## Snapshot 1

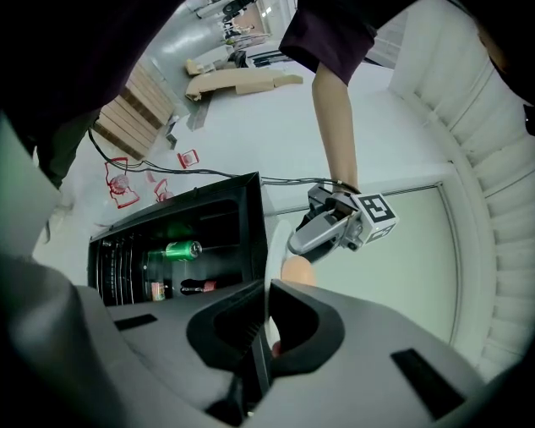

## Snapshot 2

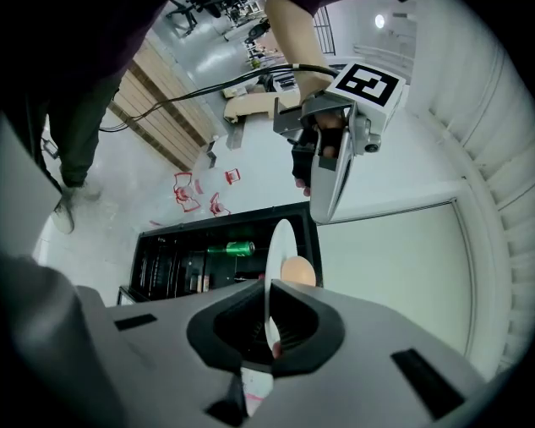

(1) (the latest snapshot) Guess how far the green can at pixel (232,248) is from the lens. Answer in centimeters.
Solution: That's 53.9 cm.
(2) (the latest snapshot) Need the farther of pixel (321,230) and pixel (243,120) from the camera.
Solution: Pixel (243,120) is the more distant one.
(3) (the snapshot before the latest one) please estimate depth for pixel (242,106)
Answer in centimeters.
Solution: About 110.3 cm from the camera.
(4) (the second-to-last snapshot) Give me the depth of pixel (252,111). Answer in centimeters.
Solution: It's about 103.8 cm away.
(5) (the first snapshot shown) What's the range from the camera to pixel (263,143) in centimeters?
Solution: The depth is 88.0 cm.
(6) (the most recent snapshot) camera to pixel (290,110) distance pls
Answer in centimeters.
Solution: Approximately 15.2 cm.
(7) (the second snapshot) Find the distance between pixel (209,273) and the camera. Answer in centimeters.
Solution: Roughly 66.7 cm from the viewpoint.
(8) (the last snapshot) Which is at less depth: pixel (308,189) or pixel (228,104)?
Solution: It looks like pixel (308,189) is nearer.
